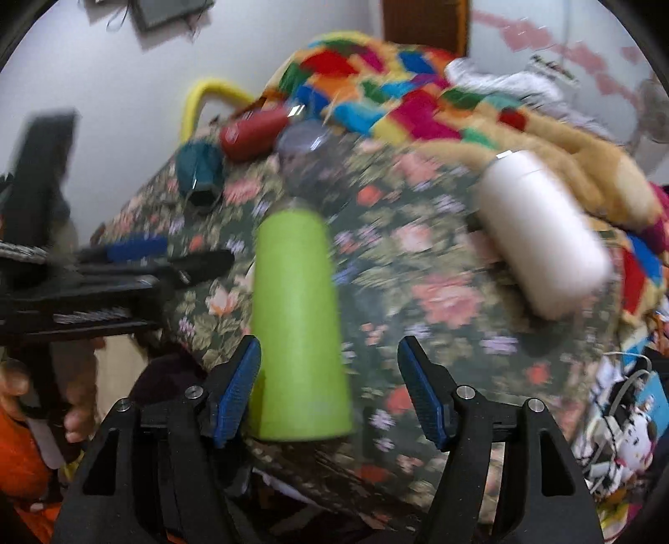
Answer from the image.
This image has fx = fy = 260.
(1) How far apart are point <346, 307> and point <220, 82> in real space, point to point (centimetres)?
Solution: About 148.5 cm
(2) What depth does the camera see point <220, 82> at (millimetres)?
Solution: About 1029 mm
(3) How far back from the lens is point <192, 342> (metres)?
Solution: About 0.222 m
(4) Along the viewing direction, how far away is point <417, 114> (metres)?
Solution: About 0.459 m
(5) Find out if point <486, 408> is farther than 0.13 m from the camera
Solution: No
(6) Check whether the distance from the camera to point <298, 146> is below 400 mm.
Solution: Yes
